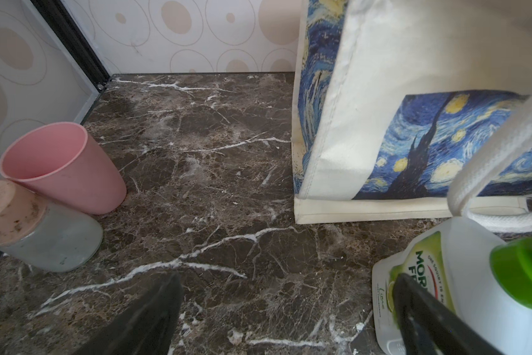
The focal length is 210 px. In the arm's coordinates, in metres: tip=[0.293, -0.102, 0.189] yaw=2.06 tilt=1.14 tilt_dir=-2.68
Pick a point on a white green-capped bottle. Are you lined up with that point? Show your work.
White green-capped bottle: pixel (461, 248)
Spot straight below the gripper: (280, 320)
Offset right in the image ≈ 0.118 m
Offset up in the image ≈ 0.027 m
Image right, in the arm's axes = (cos(yaw), sin(yaw)) = (cos(2.06), sin(2.06)) = (-0.470, 0.883)
Image up, in the arm's axes = (-sin(yaw), cos(yaw)) = (-0.883, -0.470)
Move = offset right * image right + offset up * image up = 0.118 * (-0.470, 0.883) + 0.027 * (-0.883, -0.470) = (-0.079, 0.092) m
Goal = tip + move = (0.293, -0.102) + (-0.079, 0.092) = (0.214, -0.010) m
Length of the move = sqrt((-0.079)^2 + 0.092^2) = 0.121 m
Lined up (within 0.02 m)? 0.121 >= 0.02, so no
